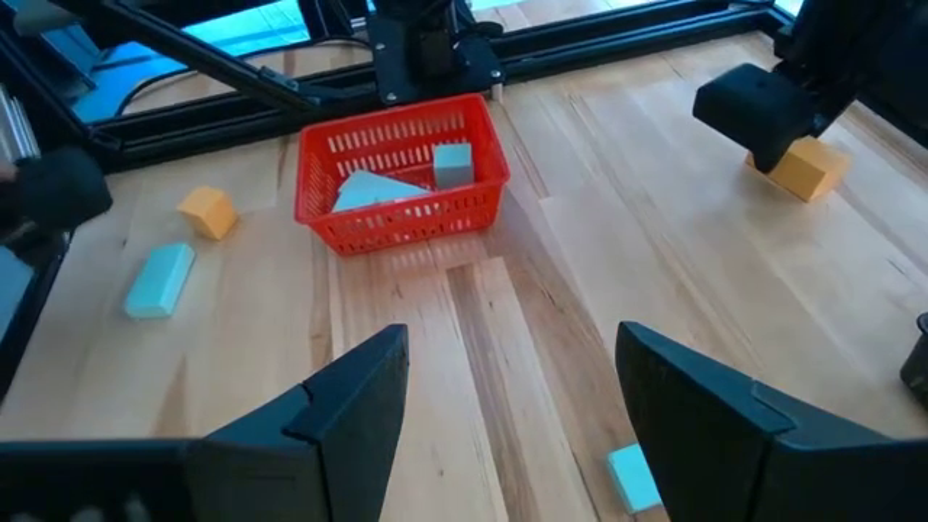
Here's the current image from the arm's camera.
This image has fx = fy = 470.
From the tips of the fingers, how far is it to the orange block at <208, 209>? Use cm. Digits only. 36.4
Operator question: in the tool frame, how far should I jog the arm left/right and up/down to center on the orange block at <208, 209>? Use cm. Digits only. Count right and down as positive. -23.0, 3.9
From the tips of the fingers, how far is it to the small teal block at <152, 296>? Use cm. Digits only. 34.6
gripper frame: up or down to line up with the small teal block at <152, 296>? down
